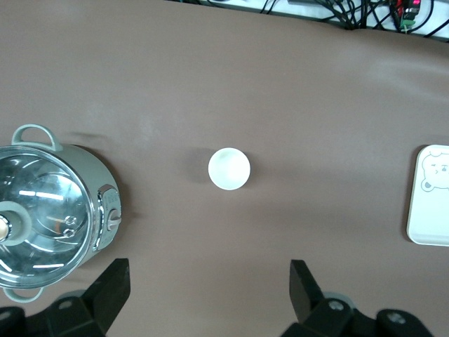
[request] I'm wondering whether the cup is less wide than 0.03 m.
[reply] nope
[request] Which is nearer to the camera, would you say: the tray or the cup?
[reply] cup
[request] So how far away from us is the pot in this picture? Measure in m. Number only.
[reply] 0.524
